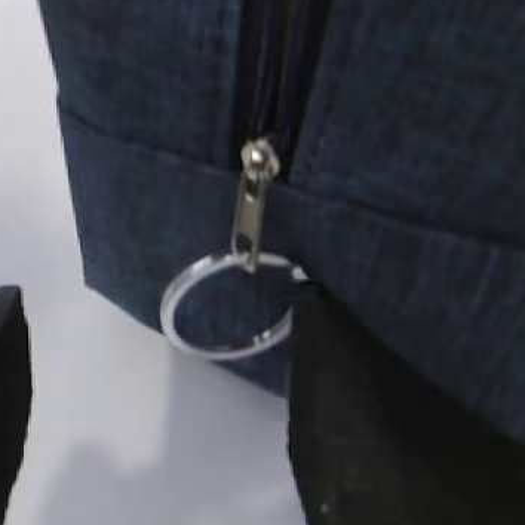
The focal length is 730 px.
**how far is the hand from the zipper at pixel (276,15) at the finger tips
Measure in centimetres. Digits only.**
5

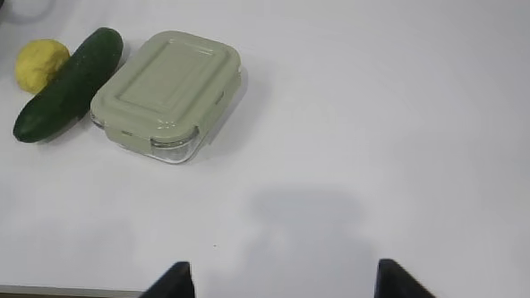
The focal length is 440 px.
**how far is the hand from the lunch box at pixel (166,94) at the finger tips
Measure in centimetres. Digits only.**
32

